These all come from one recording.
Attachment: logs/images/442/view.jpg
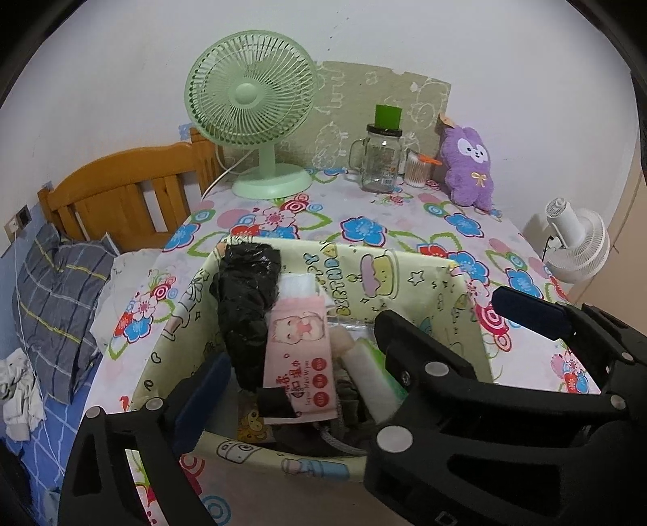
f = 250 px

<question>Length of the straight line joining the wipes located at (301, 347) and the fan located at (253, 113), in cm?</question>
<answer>About 35.3 centimetres, straight-line.</answer>
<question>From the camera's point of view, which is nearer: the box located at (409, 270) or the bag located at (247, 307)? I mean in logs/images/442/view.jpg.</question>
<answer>Going with the bag.</answer>
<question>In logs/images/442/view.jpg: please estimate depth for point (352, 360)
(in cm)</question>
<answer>Somewhere near 15.4 centimetres.</answer>
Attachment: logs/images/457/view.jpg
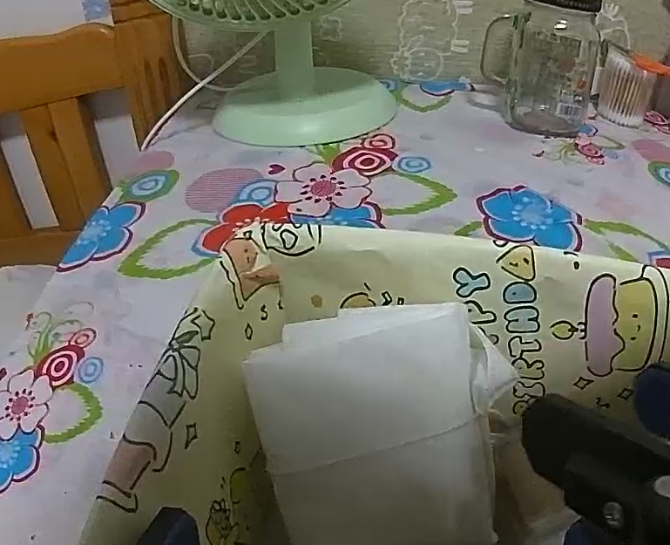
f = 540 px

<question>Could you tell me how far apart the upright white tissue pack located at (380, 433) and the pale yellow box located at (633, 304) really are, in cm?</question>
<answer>~9.3 centimetres</answer>
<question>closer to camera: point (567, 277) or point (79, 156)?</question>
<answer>It's point (567, 277).</answer>
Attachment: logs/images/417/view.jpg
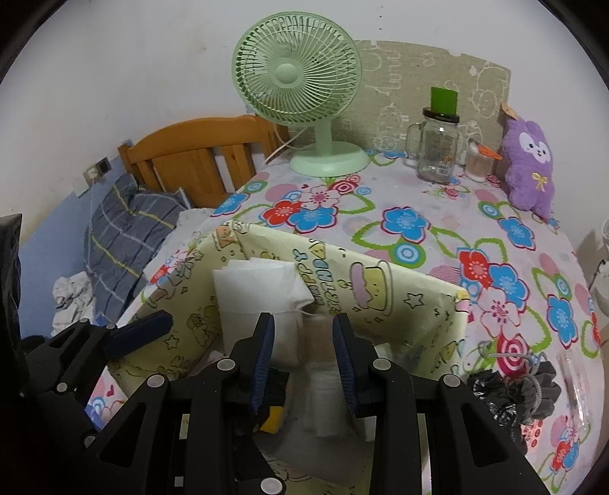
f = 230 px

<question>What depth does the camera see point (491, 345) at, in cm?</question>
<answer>I'd say 17.2 centimetres.</answer>
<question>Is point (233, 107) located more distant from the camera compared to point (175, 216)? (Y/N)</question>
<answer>N</answer>
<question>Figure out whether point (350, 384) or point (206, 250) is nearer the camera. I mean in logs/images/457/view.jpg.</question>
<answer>Point (350, 384) is in front.</answer>
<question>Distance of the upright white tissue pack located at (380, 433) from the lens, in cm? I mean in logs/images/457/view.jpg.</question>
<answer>About 15.0 centimetres from the camera.</answer>
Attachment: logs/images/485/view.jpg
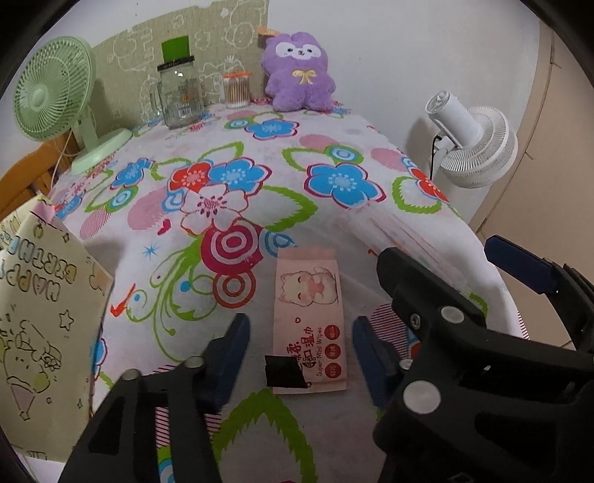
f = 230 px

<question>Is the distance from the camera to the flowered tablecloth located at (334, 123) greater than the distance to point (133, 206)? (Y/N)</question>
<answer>Y</answer>
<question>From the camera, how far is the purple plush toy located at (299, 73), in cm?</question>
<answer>About 32.0 centimetres.</answer>
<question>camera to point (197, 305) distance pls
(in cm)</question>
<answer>13.8 centimetres or so.</answer>
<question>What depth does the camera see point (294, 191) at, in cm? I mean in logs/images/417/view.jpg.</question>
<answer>Approximately 41.4 centimetres.</answer>
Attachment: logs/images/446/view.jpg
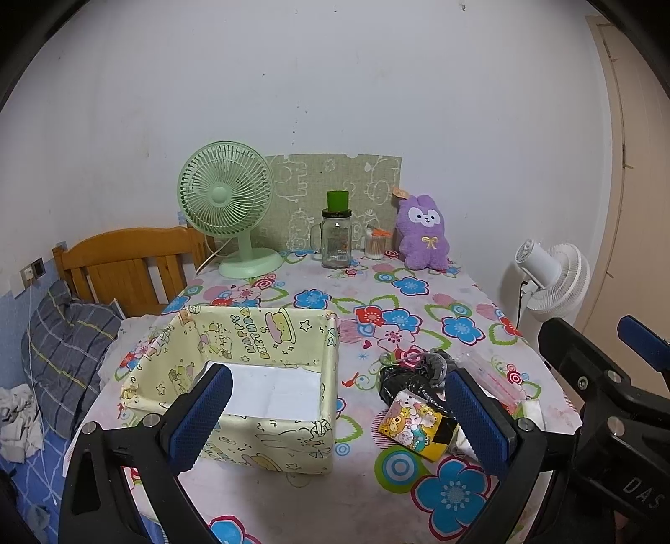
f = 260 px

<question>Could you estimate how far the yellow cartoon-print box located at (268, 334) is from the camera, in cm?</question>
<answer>It's 30.4 centimetres away.</answer>
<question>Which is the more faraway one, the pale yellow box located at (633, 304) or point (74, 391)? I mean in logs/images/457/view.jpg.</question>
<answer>Point (74, 391) is the farther one.</answer>
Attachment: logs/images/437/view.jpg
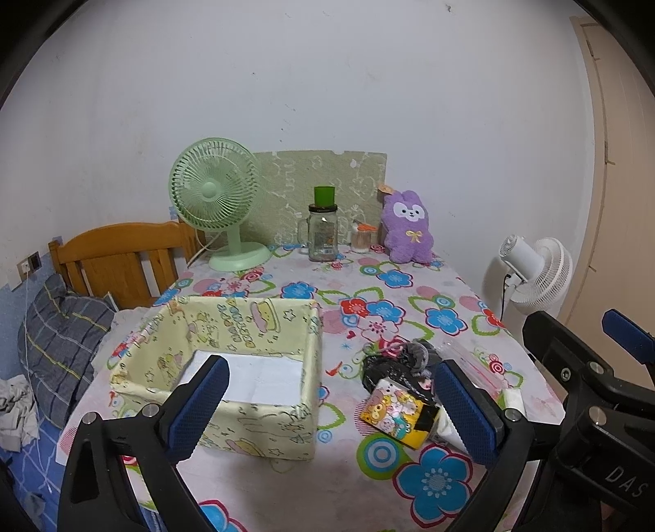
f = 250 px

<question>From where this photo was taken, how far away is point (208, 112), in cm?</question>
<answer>Somewhere near 55.2 centimetres.</answer>
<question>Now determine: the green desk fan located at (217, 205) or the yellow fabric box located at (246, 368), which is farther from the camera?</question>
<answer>The green desk fan.</answer>
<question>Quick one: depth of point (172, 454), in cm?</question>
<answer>Close to 5.4 centimetres.</answer>
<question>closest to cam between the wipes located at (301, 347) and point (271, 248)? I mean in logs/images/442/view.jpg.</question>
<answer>Should be the wipes located at (301, 347).</answer>
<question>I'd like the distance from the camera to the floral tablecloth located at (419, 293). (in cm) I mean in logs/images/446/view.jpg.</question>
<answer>Around 53.3 centimetres.</answer>
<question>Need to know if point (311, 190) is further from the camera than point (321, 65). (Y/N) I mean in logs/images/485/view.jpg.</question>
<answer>N</answer>
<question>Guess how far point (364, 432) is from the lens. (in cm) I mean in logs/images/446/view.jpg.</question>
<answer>25.4 centimetres or so.</answer>
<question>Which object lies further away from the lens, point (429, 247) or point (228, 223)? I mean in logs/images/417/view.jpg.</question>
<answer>Looks like point (429, 247).</answer>
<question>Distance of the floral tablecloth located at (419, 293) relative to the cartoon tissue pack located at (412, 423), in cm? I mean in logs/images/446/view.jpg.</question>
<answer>It's about 34.5 centimetres.</answer>
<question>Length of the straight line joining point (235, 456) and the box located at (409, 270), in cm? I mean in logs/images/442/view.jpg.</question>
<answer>Around 17.2 centimetres, point to point.</answer>
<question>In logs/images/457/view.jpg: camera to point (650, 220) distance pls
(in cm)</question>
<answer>The depth is 36.0 centimetres.</answer>
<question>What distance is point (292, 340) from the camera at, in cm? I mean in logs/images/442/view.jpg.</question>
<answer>Depth: 15.3 centimetres.</answer>
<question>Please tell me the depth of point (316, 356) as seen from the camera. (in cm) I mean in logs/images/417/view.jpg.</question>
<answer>That's 17.8 centimetres.</answer>
